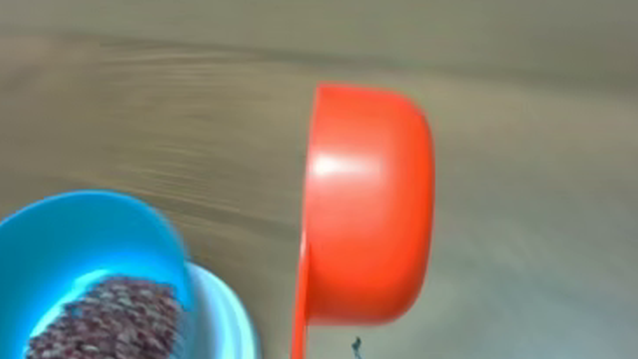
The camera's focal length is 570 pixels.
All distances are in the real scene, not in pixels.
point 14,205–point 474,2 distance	40.9 cm
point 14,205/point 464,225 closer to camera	point 464,225
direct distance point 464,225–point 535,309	7.1 cm
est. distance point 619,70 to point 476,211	14.9 cm
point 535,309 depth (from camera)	33.8 cm
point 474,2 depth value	40.1 cm
